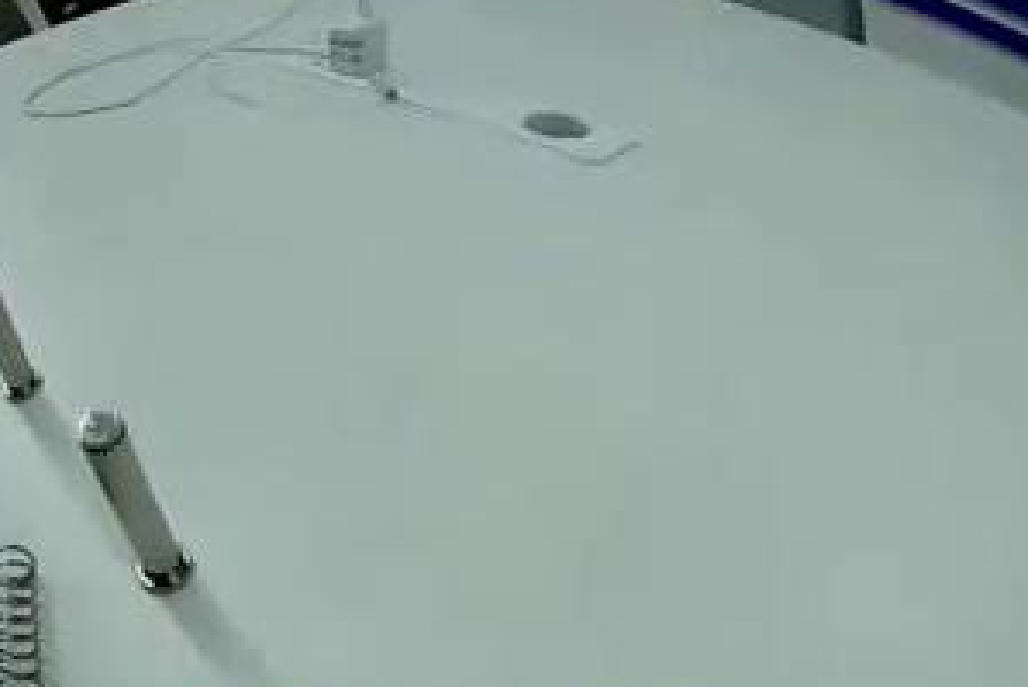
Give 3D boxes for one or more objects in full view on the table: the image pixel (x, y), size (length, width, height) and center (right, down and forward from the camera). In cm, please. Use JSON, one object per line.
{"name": "metal cylinder", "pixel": [105, 440], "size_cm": [1.2, 0.9, 5.7], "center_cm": [-9.2, 4.2, 15.8]}

